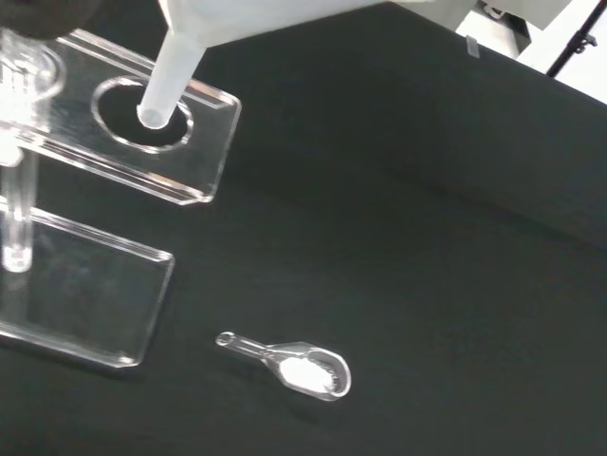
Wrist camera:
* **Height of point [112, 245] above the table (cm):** 0
